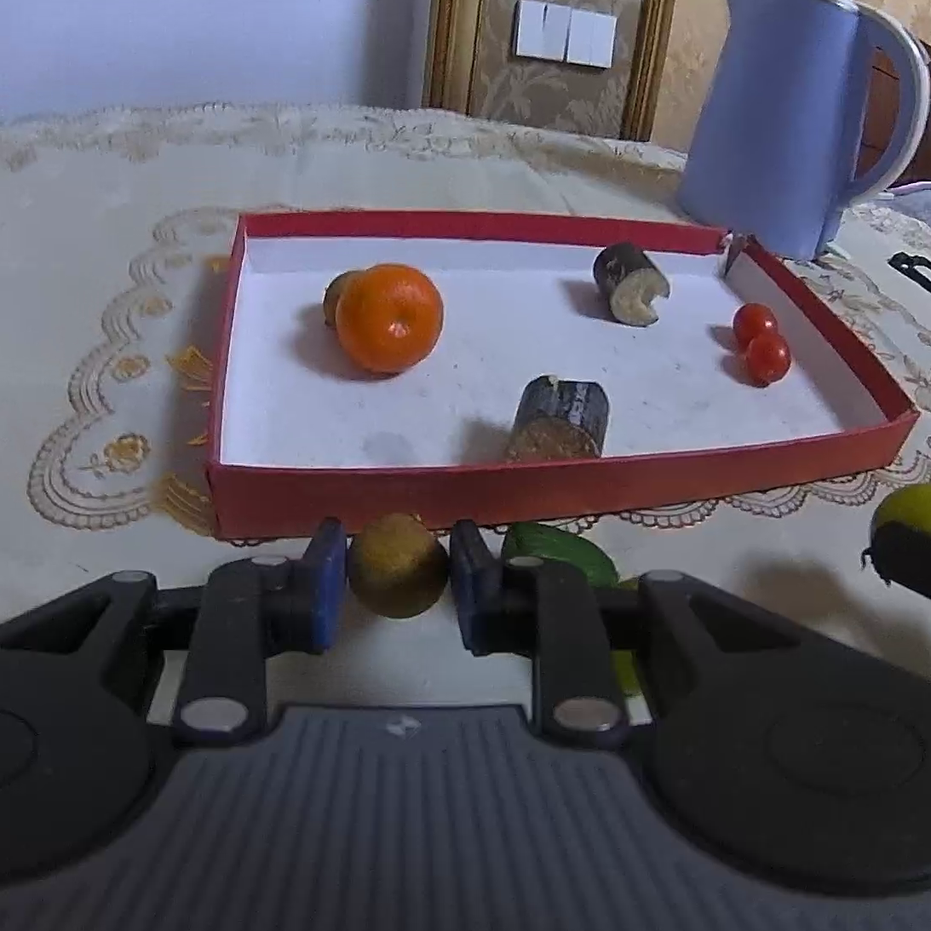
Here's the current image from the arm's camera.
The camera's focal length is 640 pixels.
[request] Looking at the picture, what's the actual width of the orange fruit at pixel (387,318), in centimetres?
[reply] about 4.5 cm
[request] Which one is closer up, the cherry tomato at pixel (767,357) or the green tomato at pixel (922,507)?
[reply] the green tomato
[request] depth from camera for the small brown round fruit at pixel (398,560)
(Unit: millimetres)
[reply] about 133 mm
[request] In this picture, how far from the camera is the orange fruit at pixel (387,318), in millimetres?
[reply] about 256 mm
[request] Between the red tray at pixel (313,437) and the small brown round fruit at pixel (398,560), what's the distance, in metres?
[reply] about 0.116 m
